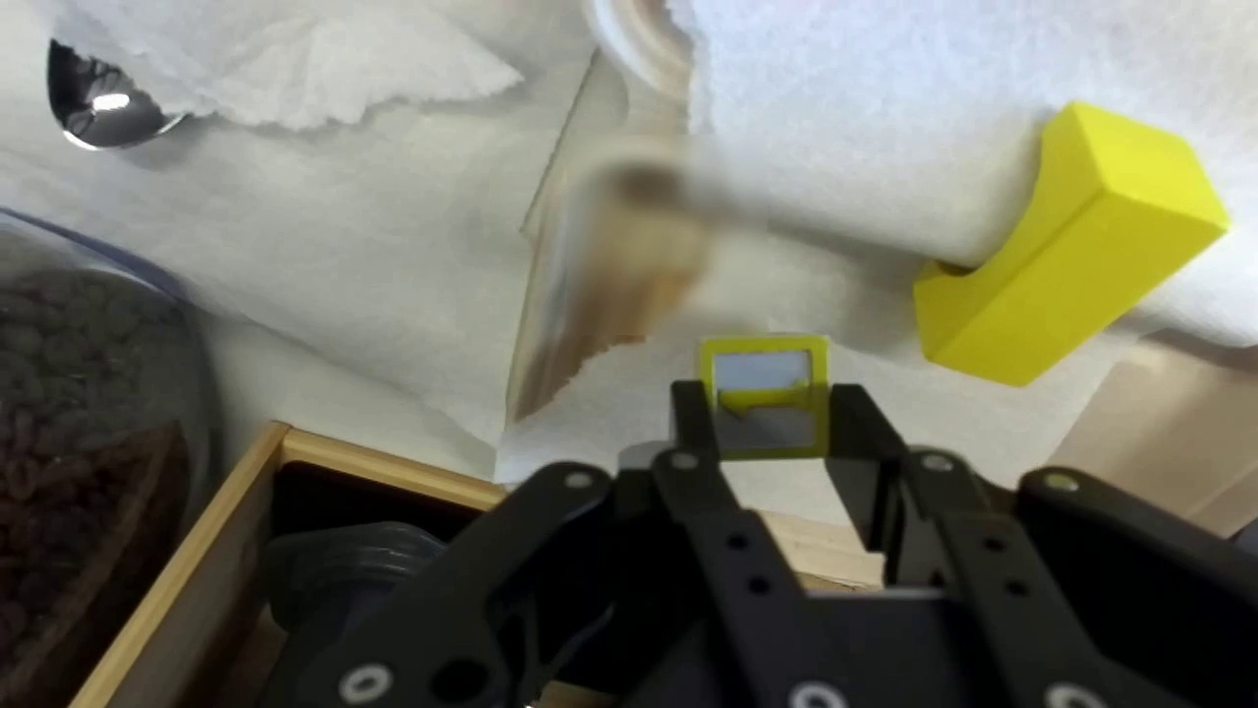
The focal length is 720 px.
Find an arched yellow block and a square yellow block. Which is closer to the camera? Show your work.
Arched yellow block: pixel (1067, 260), depth ≈ 15.0 cm
Square yellow block: pixel (765, 399), depth ≈ 17.1 cm
Depths: 15.0 < 17.1
Answer: arched yellow block
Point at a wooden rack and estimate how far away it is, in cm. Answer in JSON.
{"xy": [388, 471], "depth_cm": 27.6}
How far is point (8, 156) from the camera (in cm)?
21.1
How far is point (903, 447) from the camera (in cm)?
13.3
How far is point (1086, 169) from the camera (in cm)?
14.2
